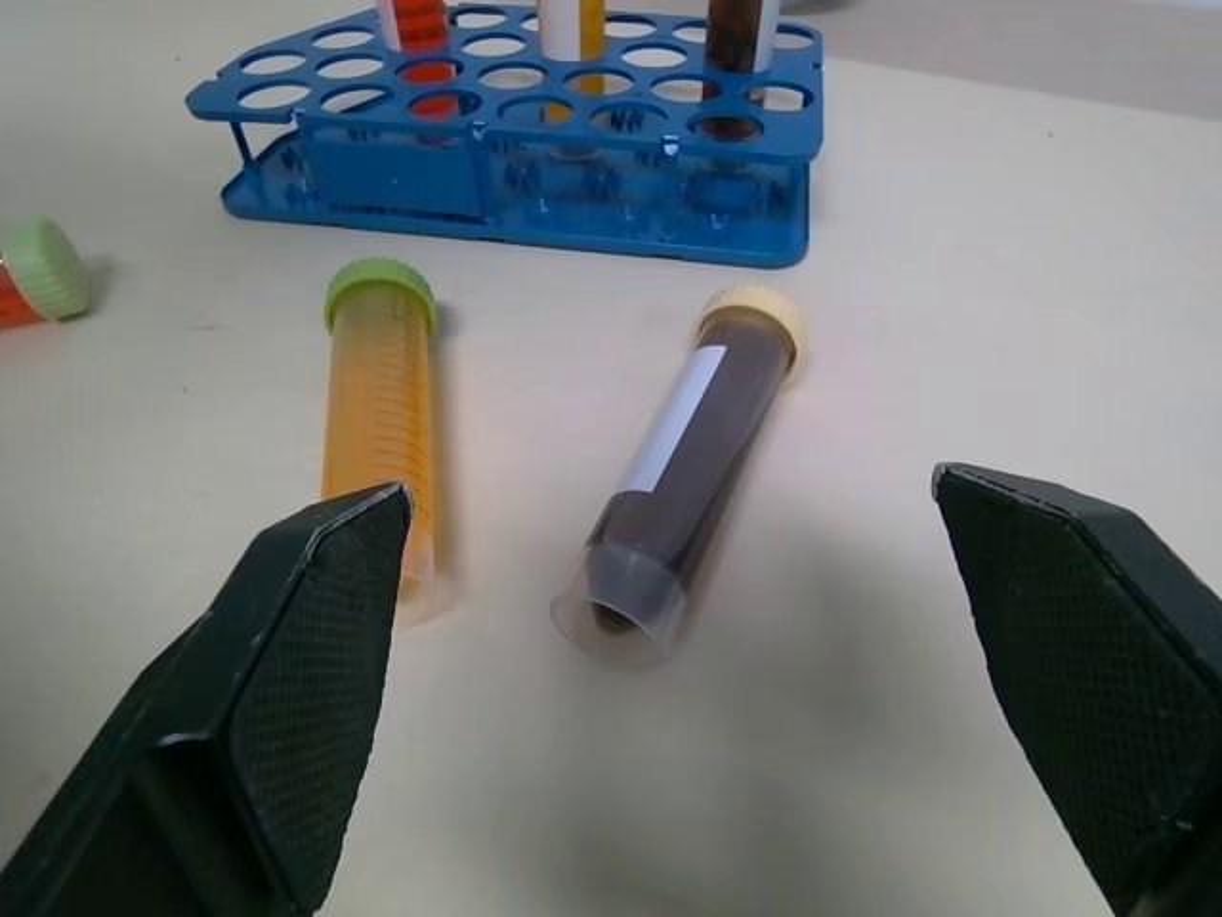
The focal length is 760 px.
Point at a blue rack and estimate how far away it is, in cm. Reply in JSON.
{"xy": [482, 153], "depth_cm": 28.4}
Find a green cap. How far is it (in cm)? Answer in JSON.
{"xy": [44, 266], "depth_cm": 25.3}
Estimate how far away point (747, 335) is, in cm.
22.2
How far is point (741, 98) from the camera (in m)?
0.296
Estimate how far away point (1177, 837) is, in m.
0.059
